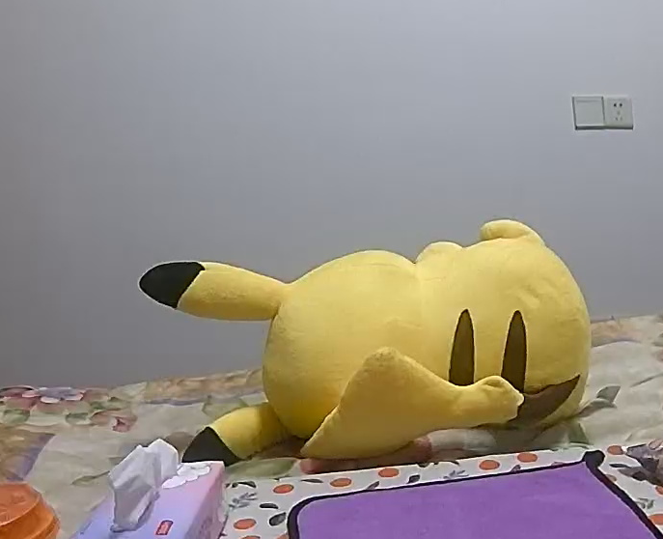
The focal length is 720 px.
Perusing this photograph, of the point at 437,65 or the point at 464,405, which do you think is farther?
the point at 437,65

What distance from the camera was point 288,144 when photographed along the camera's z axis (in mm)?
1862

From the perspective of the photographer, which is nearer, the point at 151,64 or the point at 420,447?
the point at 420,447

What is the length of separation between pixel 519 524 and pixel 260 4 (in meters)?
1.60

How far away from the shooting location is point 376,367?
27.76 inches

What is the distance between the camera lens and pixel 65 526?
677mm

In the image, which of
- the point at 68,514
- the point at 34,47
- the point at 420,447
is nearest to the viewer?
the point at 68,514

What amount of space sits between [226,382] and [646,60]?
147.9 centimetres

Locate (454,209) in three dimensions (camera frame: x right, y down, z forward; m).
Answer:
(0.319, -0.165, 1.886)

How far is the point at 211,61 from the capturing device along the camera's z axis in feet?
6.02

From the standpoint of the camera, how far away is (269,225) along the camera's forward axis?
1.89 meters

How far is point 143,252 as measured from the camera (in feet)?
6.20

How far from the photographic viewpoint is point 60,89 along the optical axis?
183.5 cm

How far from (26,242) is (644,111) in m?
1.74

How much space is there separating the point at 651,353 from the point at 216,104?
4.144 ft

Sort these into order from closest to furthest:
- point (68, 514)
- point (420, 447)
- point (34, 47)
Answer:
point (68, 514) → point (420, 447) → point (34, 47)

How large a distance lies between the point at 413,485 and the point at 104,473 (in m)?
0.40

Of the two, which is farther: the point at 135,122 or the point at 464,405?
the point at 135,122

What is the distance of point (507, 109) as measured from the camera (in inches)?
73.02

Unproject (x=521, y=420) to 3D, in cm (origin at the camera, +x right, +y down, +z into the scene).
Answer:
(21.5, 16.7, 78.0)

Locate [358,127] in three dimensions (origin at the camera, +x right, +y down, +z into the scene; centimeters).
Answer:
(6.6, -37.3, 185.9)

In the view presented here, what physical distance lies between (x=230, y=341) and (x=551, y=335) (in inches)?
49.38

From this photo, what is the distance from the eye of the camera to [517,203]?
1.88 m
